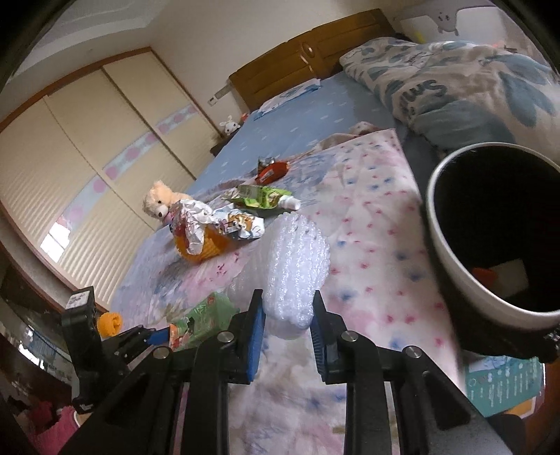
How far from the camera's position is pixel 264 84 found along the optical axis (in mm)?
1833

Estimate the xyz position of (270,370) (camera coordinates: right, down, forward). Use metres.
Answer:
(-0.012, 0.107, 0.154)

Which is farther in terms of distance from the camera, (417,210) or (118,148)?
(118,148)

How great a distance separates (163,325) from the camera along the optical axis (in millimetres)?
284

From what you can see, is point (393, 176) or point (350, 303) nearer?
point (350, 303)

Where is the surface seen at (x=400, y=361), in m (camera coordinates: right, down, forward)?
(0.044, 0.046, 0.064)

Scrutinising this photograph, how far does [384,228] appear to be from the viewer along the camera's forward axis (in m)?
0.190

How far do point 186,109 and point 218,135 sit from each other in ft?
1.874

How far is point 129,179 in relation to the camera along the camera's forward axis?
4.645 feet

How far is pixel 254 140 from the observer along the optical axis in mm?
1146

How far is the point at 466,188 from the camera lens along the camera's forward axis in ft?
0.570

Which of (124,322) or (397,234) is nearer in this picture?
(397,234)

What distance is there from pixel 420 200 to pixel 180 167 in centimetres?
221.3

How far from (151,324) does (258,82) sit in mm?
2371

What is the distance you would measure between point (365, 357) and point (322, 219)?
19.7 cm

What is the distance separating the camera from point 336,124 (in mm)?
675

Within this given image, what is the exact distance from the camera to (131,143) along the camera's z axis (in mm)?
1444

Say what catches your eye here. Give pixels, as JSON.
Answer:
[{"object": "bin", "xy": [452, 245]}, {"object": "white foam net sleeve", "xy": [298, 266]}]
